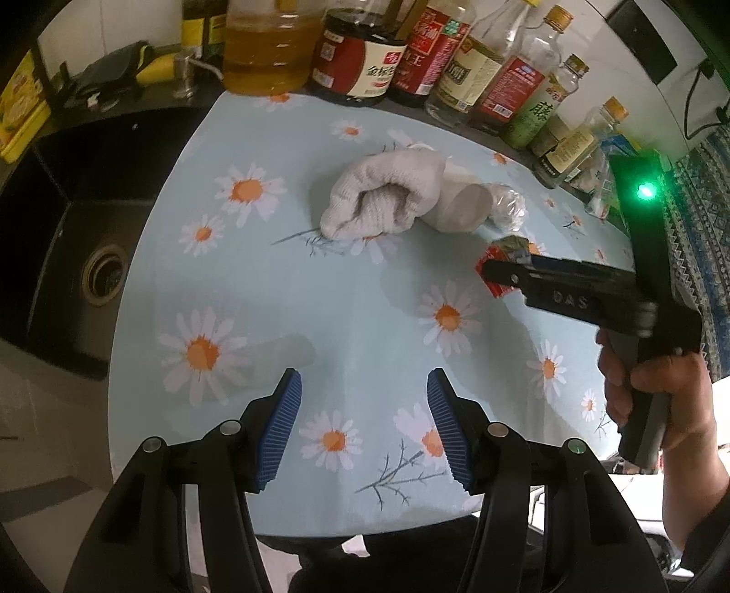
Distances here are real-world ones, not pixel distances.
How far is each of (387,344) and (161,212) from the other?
0.689ft

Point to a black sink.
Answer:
[77, 255]

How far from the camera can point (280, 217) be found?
0.672 feet

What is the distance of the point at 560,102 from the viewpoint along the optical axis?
254mm

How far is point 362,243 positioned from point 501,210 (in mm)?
142

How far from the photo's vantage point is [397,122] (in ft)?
0.944

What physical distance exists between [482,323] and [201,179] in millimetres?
273

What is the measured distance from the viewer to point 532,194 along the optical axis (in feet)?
1.070

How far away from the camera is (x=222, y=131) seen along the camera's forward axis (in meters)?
0.215

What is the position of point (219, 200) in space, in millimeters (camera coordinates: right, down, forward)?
(-118, -85, 194)

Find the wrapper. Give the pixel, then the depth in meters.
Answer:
(499, 255), 0.209 meters

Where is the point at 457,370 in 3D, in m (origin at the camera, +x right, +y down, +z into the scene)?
(0.071, 0.051, 0.207)

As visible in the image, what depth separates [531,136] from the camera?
0.327 m

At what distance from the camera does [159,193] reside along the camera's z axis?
0.586 feet

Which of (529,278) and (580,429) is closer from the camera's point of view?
(529,278)

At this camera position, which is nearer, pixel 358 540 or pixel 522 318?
pixel 358 540

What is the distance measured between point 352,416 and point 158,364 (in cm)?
13.7

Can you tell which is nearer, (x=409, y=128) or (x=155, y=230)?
(x=155, y=230)

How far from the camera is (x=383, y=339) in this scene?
0.198 m
